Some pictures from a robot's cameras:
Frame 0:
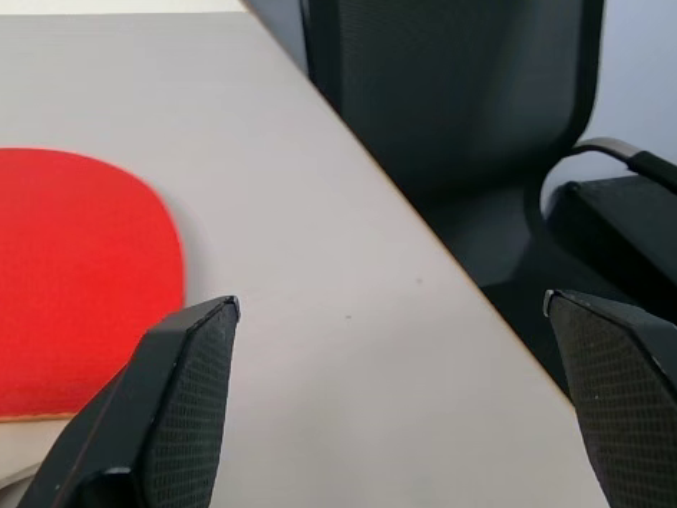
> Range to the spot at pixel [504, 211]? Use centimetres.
88.2 centimetres
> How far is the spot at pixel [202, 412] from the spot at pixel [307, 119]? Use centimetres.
30.7 centimetres
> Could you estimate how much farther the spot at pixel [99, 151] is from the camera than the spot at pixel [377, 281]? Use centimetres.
5.0 centimetres
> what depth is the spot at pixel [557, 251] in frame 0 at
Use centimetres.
84.1 centimetres
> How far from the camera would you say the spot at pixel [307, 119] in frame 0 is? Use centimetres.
36.7 centimetres
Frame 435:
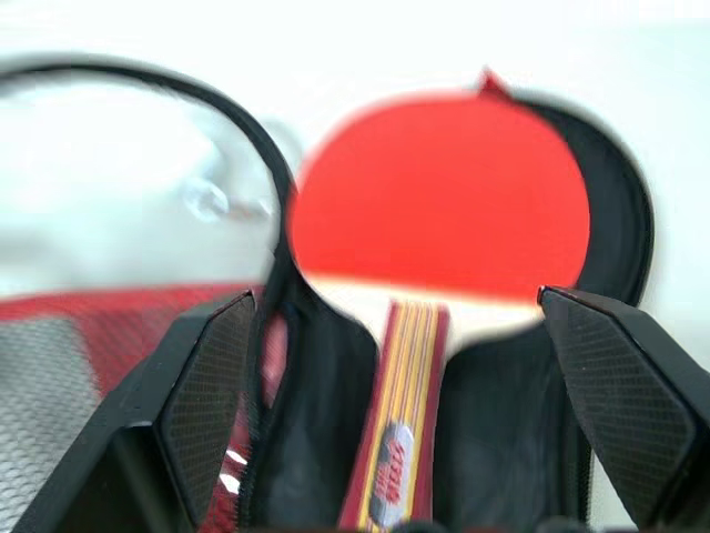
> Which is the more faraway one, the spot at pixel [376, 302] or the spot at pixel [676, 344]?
The spot at pixel [376, 302]
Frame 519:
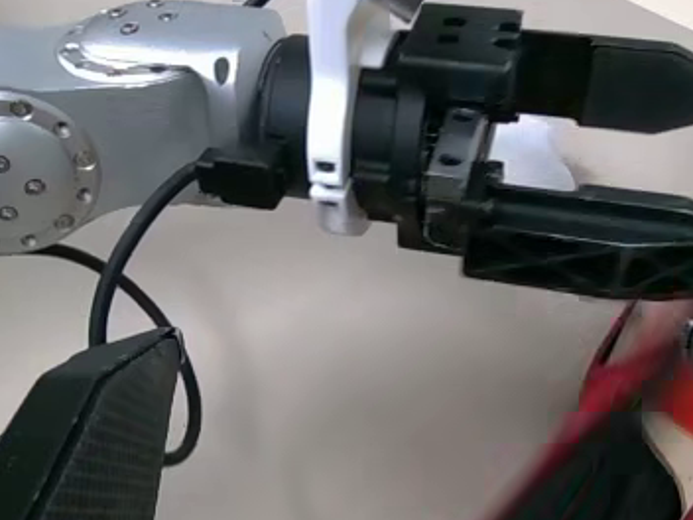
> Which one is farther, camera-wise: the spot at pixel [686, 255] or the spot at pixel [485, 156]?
The spot at pixel [485, 156]
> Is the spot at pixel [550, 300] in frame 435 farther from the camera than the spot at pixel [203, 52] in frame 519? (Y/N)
N
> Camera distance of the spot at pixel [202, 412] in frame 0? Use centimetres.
8.0 centimetres
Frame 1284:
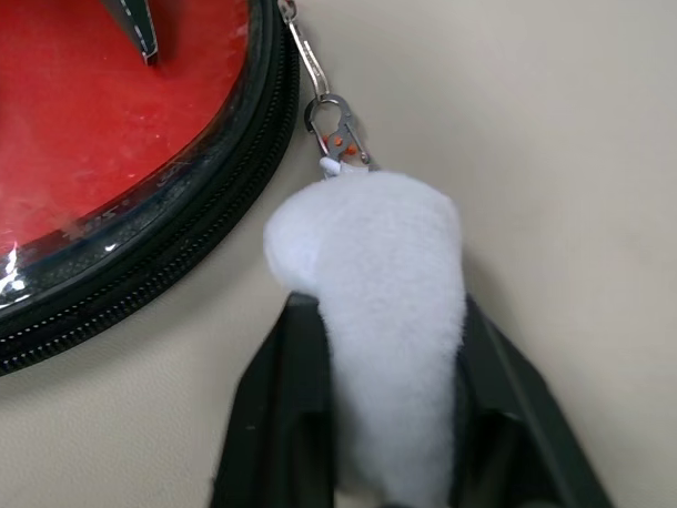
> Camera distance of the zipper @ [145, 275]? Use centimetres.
10.7 centimetres
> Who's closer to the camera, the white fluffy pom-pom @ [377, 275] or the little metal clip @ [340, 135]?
The white fluffy pom-pom
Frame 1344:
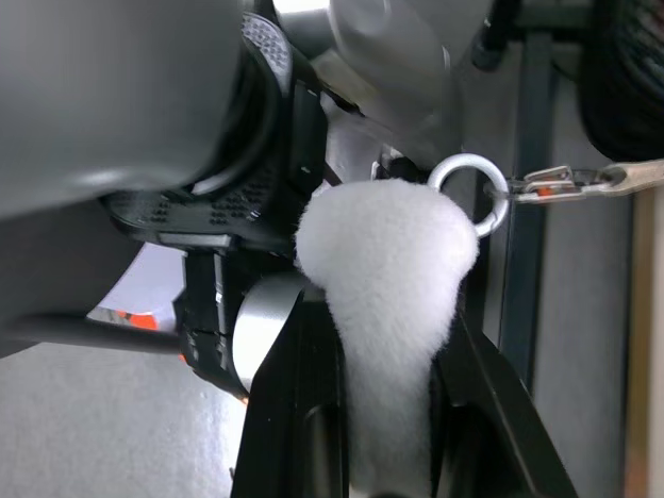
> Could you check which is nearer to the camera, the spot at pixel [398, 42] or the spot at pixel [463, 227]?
The spot at pixel [463, 227]
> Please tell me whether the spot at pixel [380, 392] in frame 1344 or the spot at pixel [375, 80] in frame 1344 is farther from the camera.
The spot at pixel [375, 80] in frame 1344
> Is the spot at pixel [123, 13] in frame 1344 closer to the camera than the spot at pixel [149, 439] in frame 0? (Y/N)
N
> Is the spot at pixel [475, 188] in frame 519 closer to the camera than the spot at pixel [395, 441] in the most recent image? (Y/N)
N
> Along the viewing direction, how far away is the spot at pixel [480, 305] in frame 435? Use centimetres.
19.1 centimetres
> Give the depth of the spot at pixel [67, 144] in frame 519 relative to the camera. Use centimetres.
20.7 centimetres
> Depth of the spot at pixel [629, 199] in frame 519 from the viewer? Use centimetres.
18.6 centimetres
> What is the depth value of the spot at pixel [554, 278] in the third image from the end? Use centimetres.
19.4 centimetres
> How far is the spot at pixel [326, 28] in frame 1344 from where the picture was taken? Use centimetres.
25.5 centimetres
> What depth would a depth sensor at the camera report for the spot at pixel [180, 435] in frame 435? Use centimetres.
6.4 centimetres
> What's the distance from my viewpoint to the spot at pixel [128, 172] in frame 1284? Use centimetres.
11.0 centimetres
